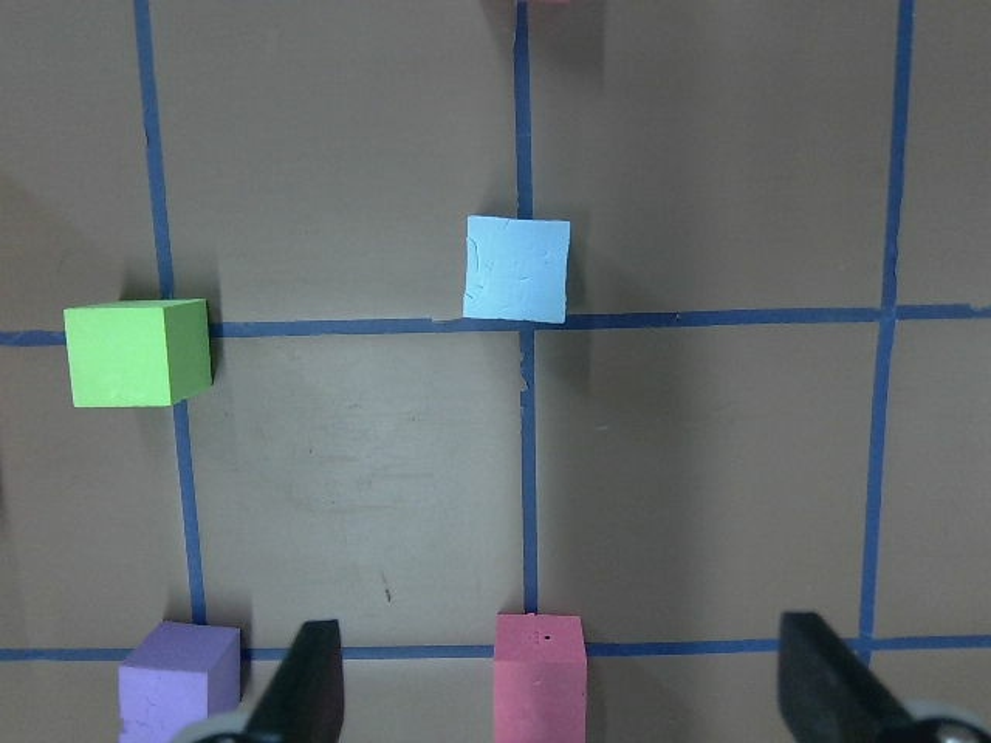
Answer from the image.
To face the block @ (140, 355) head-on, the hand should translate 9 inches left and 1 inch up.
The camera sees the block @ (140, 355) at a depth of 17 inches.
